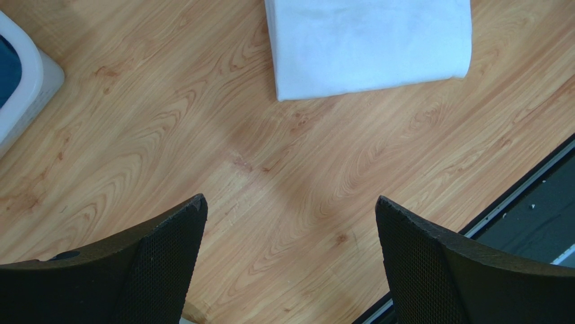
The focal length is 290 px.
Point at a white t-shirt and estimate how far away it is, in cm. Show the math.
Location: (368, 44)
Endpoints: (271, 50), (471, 32)
Apparent size = √((471 - 271)² + (50 - 32)²) = 201 px
Physical size ≈ 22.2 cm
Distance = focal length × physical size / apparent size = 290 × 22.2 / 201 = 32.0 cm
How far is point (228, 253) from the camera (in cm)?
38.7
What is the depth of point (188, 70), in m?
0.333
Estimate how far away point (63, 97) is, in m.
0.326
